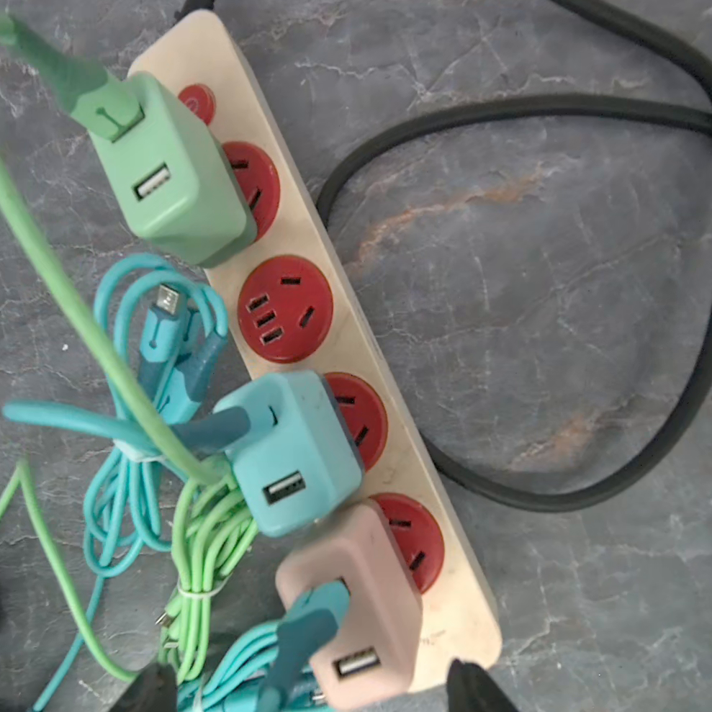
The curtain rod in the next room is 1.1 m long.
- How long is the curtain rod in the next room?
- The curtain rod is 1.1 m long.
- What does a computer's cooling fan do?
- It moves air over hot parts so that the computer doesn't overheat.
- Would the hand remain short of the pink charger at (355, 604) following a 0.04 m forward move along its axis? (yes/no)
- no
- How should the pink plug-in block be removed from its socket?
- Grip its body, not the cable, and pull straight out.
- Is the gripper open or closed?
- The gripper is open, with its two dark fingertips apart at the bottom edge.
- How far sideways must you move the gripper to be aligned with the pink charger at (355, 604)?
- right by 0.010 m
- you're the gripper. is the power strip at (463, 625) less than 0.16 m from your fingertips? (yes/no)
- yes
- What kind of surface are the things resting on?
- They are on a dark grey surface with a marble-like pattern of pale veins.
